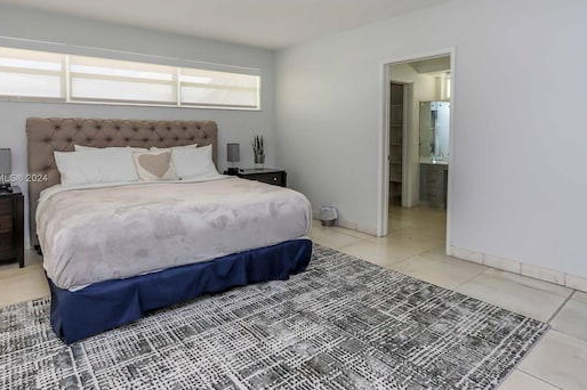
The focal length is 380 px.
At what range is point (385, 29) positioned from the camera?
14.0 ft

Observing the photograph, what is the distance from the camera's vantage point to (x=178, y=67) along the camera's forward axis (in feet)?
15.6

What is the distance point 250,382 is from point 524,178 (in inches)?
114

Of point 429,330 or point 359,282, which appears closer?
point 429,330

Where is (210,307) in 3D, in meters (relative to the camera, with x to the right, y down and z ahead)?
(-0.59, 0.80, 2.70)

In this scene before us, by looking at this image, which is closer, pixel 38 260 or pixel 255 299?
pixel 255 299

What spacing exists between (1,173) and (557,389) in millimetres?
4466

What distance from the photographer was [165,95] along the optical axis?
471cm

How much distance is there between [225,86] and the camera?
17.4 feet

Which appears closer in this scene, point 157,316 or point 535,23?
point 157,316

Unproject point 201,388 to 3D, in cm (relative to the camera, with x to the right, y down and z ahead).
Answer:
(-44, 93, 183)

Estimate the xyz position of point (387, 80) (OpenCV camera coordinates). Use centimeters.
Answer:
(108, -134, 444)

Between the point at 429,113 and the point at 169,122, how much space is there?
174 inches

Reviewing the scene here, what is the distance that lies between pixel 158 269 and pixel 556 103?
10.9ft

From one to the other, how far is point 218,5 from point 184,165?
5.67 feet

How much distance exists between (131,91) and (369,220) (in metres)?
3.30

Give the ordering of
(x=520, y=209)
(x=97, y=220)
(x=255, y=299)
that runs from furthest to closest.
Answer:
(x=520, y=209) > (x=255, y=299) > (x=97, y=220)

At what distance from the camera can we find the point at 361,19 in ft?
13.9

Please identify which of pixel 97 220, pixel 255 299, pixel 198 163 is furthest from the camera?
pixel 198 163

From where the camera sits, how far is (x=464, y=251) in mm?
3900

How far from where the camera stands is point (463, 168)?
381 cm

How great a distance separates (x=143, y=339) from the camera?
2250 mm

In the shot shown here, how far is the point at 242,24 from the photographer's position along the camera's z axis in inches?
168
